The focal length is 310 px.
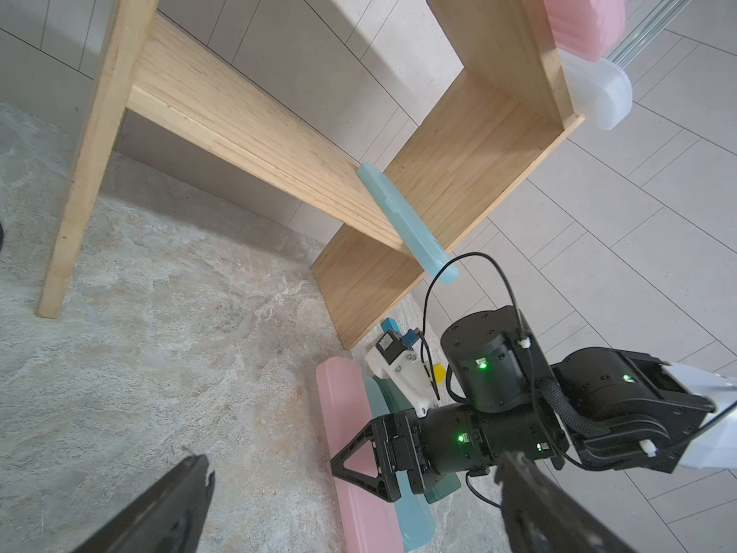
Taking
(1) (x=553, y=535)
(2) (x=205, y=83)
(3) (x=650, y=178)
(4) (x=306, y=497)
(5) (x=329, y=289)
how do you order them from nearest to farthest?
1. (1) (x=553, y=535)
2. (2) (x=205, y=83)
3. (4) (x=306, y=497)
4. (5) (x=329, y=289)
5. (3) (x=650, y=178)

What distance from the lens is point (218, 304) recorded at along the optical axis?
38.6cm

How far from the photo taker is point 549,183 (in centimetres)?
81.2

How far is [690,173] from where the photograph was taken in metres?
0.66

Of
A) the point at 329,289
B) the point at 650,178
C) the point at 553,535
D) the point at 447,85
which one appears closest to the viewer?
the point at 553,535

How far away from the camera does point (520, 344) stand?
24.7cm

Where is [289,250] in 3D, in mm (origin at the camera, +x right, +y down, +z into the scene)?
(-151, -43, 580)

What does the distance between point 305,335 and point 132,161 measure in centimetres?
34.7

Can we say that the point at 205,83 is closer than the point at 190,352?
Yes

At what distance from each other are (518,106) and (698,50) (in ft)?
2.02

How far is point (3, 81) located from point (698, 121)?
1.17 meters

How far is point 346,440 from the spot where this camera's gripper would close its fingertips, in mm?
280

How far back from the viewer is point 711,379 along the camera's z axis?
240 millimetres

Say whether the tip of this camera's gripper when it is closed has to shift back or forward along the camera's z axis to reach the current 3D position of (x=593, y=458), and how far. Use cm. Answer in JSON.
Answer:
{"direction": "forward", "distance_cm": 13.7}

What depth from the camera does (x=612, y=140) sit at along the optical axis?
2.461 ft

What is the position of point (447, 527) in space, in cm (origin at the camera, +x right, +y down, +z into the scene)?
(10.6, 31.8, 40.8)

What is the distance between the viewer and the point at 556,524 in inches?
2.53

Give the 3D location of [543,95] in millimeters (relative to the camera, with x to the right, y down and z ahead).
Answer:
(182, -176, 341)

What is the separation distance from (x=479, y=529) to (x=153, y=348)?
495 mm

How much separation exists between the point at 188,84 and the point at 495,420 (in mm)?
354

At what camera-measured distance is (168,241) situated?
15.60 inches

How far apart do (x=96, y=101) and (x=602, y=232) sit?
0.88 m

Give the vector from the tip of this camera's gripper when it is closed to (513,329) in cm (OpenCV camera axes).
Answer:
(11.8, -1.5, 15.5)

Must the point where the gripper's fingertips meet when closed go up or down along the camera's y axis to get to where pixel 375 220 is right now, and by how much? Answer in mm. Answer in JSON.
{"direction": "up", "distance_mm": 116}

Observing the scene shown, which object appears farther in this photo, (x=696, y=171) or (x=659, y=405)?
(x=696, y=171)

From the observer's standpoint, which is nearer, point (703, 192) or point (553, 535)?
point (553, 535)

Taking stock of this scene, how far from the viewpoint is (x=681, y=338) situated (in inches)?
24.55
